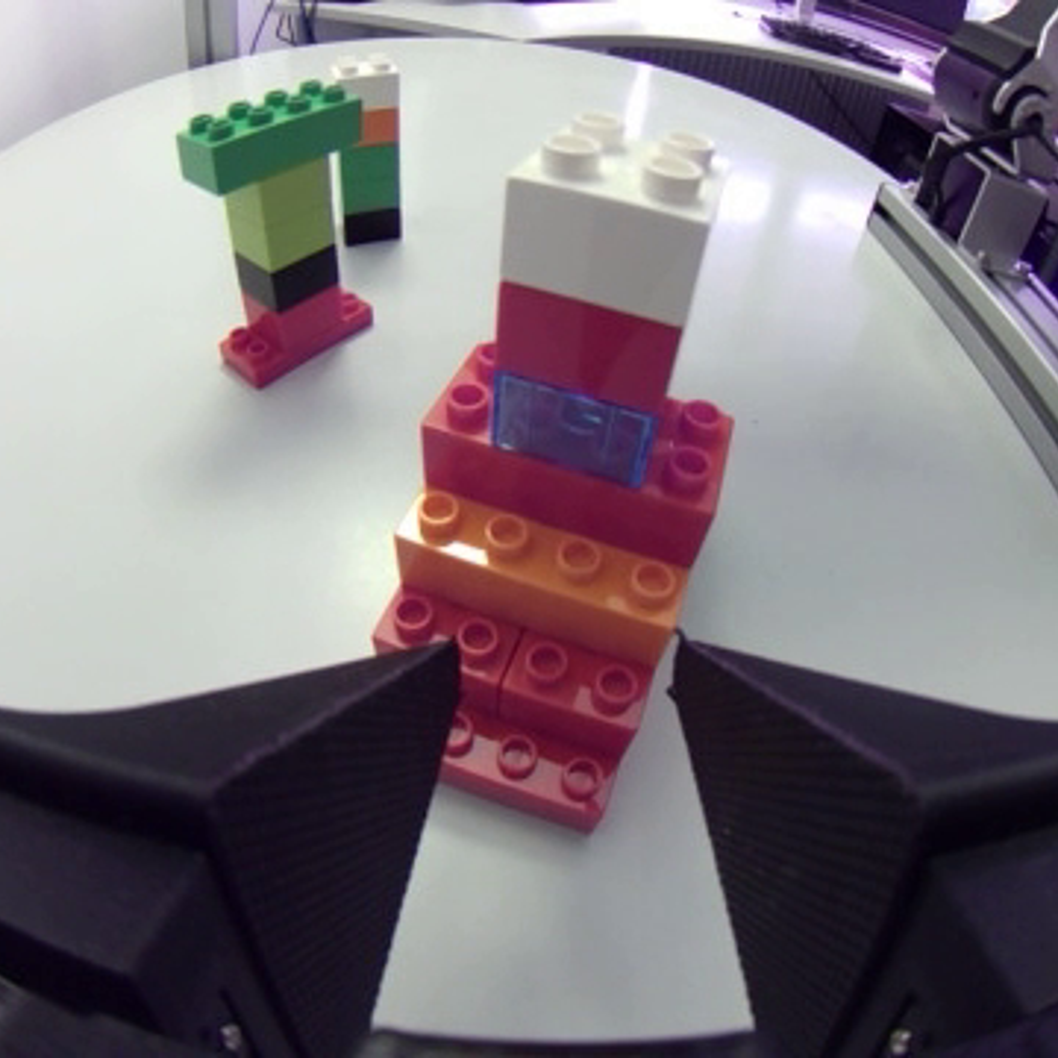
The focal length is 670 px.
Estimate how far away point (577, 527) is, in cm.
14.3
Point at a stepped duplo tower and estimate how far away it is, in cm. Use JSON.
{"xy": [568, 442], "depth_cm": 12.7}
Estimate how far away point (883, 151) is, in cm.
168.9
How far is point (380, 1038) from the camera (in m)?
0.108
